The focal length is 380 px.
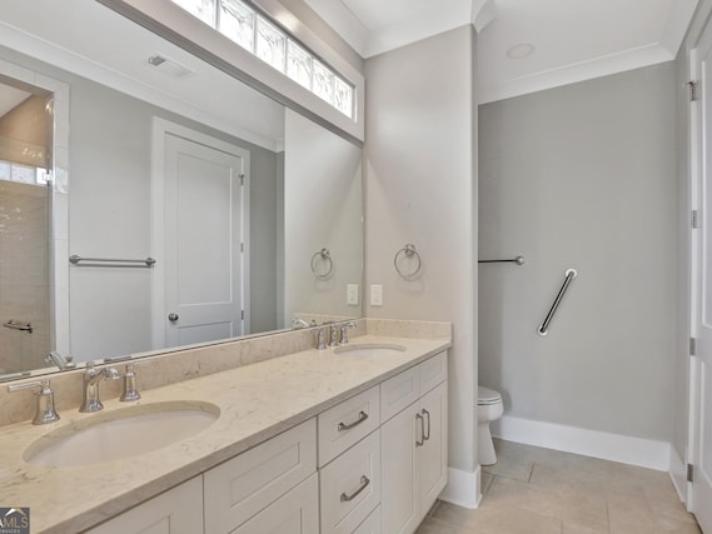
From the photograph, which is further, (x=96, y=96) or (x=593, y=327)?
(x=593, y=327)

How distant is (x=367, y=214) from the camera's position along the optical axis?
90.4 inches

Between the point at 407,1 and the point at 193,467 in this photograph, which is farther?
the point at 407,1

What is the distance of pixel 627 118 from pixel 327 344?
2.35 metres

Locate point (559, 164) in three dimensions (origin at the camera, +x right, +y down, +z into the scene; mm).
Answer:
(1392, -701, 2637)

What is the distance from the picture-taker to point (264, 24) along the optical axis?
1617mm

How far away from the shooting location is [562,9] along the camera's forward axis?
2016 mm

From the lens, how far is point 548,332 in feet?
8.69

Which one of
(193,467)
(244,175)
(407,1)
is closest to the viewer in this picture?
(193,467)

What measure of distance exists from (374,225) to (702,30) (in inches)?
69.9

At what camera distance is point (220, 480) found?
78cm

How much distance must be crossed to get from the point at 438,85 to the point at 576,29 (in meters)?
0.88

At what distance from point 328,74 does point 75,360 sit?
1729 millimetres

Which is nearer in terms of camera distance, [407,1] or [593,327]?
[407,1]

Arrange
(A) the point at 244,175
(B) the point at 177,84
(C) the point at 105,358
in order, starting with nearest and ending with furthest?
(C) the point at 105,358 → (B) the point at 177,84 → (A) the point at 244,175

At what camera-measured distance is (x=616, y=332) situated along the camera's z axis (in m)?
2.47

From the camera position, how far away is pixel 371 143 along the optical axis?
7.47 ft

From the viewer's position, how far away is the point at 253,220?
1664 mm

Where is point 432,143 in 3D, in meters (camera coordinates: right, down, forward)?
(0.41, -0.67, 2.09)

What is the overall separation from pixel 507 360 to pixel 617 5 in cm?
219

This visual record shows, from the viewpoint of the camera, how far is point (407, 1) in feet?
6.47

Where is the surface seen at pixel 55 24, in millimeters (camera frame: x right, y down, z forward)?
(-822, -664, 1034)

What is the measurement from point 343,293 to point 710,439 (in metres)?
1.78
